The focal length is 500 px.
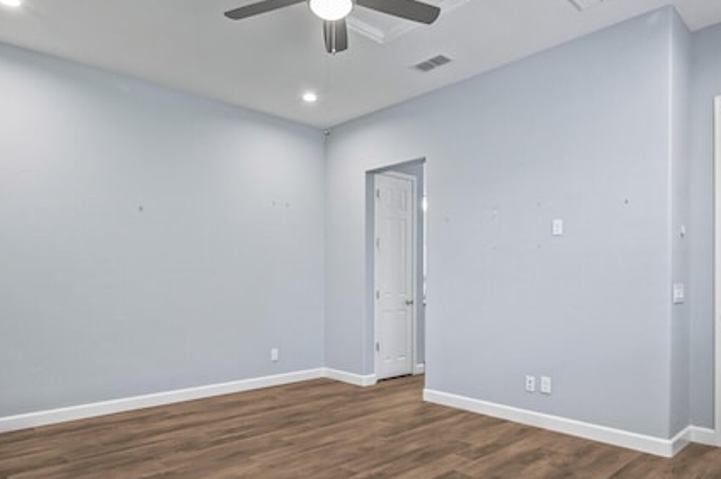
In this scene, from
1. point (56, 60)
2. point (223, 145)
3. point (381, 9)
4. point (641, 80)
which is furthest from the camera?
point (223, 145)

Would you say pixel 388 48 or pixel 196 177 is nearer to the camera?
pixel 388 48

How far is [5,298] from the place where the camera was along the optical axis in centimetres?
409

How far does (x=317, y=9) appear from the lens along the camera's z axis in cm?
302

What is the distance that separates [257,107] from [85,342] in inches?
117

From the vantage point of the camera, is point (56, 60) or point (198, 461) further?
point (56, 60)

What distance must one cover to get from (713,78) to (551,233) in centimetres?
156

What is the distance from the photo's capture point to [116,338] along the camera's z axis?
182 inches

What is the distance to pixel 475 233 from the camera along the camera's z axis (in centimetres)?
468

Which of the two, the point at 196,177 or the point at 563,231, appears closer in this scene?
the point at 563,231

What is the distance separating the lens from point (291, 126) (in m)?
6.19

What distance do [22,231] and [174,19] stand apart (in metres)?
2.11

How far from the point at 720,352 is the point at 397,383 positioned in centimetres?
330

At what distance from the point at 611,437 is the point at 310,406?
263cm

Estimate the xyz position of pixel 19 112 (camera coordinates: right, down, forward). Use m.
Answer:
(-2.76, -1.01, 4.30)

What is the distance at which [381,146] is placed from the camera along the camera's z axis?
5734mm

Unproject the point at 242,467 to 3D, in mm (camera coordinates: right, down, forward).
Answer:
(-764, 1486, 3165)

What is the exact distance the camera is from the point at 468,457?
330 centimetres

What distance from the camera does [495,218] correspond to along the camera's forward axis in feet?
14.8

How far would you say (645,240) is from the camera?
357 cm

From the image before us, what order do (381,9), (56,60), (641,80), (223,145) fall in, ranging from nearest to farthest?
(381,9) < (641,80) < (56,60) < (223,145)

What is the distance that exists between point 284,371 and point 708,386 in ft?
13.7

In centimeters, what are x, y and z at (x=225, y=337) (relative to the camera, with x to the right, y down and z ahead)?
(-144, 106, 537)
